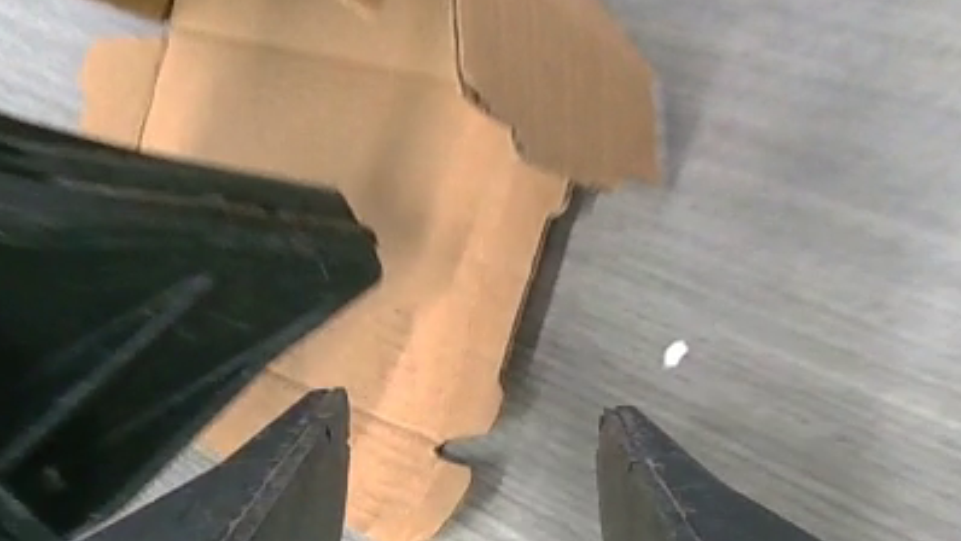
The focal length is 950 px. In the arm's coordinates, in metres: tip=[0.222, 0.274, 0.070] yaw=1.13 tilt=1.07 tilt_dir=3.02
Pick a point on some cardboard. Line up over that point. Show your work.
Cardboard: at (373, 42)
Spot straight below the gripper: (607, 420)
Error right in the picture ≈ -0.058 m
Error up in the picture ≈ 0.091 m
Picture right, in the arm's axes = (cos(yaw), sin(yaw)) = (cos(1.13), sin(1.13)) = (0.427, 0.904)
Picture up, in the arm's axes = (-sin(yaw), cos(yaw)) = (-0.904, 0.427)
Move = error right * picture right + error up * picture up = -0.058 * (0.427, 0.904) + 0.091 * (-0.904, 0.427) = (-0.107, -0.014) m
New position = tip + move = (0.222, 0.274) + (-0.107, -0.014) = (0.115, 0.260) m
Distance to move = sqrt((-0.107)^2 + (-0.014)^2) = 0.108 m
Lined up already (within 0.02 m)? 0.108 >= 0.02, so no
